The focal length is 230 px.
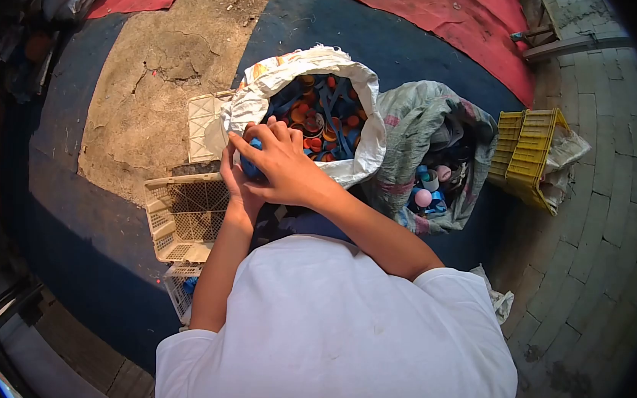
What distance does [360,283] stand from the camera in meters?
0.270

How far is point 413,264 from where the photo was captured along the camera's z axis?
1.114 feet

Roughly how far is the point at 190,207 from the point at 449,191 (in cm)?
111.8

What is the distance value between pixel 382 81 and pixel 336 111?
100.6 centimetres

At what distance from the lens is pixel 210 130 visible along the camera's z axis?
474 mm

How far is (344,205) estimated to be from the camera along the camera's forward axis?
337 millimetres

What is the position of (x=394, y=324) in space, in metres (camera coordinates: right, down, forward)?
(0.075, 0.123, 0.197)

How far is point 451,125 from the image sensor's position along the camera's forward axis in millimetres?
667

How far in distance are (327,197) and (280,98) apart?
334mm

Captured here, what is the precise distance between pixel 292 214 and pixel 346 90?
1.102 ft

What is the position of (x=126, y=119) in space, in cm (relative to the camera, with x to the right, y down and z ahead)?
(-137.2, -57.9, 118.1)

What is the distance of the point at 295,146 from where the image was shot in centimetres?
35.7

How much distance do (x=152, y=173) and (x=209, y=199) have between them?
76.0 cm

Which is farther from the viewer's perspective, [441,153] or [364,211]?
[441,153]

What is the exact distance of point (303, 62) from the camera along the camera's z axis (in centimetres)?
43.1

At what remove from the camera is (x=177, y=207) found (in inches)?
37.48

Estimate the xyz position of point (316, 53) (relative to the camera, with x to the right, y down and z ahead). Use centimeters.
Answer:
(-0.2, -31.6, 43.5)

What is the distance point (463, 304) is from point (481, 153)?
710 mm

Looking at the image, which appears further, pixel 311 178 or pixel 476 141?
pixel 476 141

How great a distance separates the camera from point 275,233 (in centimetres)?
49.3
